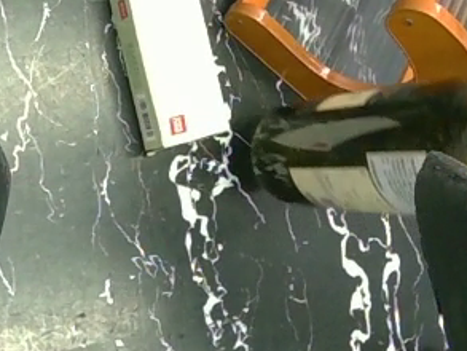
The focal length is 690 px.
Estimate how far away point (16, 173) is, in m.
0.437
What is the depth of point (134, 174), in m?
0.479
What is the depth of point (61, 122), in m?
0.457
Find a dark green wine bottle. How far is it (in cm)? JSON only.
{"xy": [340, 149], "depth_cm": 40.2}
